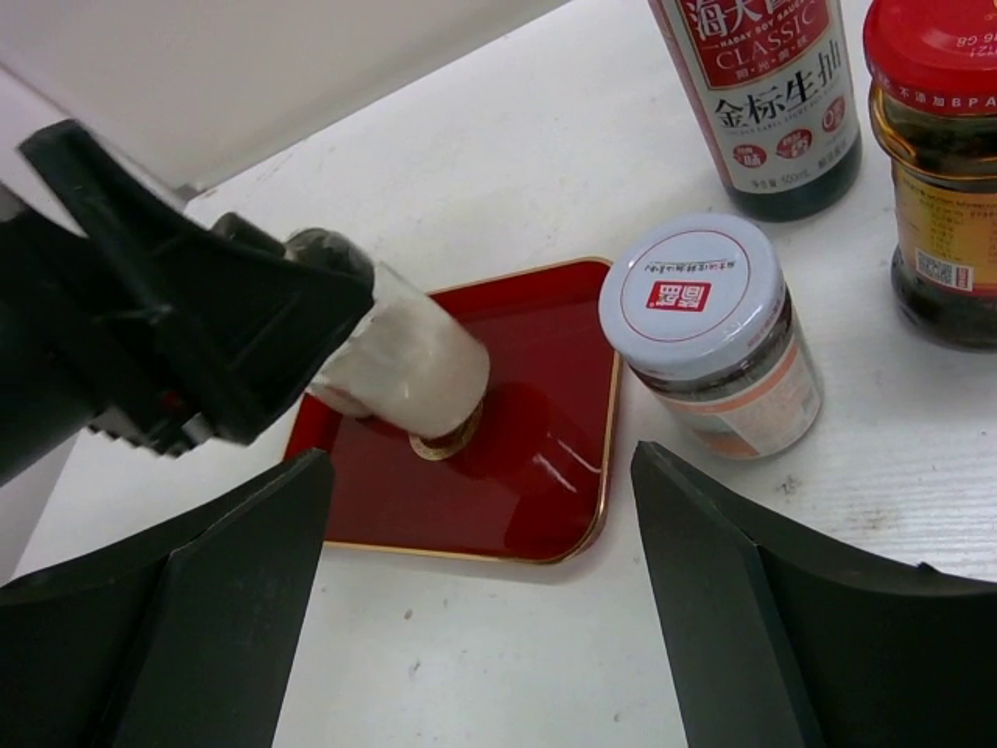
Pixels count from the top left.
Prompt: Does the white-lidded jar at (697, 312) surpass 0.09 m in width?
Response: No.

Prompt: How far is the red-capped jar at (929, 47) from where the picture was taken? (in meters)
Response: Estimated at 0.147 m.

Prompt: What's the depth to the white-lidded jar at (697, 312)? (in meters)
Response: 0.198 m, roughly.

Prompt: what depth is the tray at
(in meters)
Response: It's roughly 0.316 m from the lens.

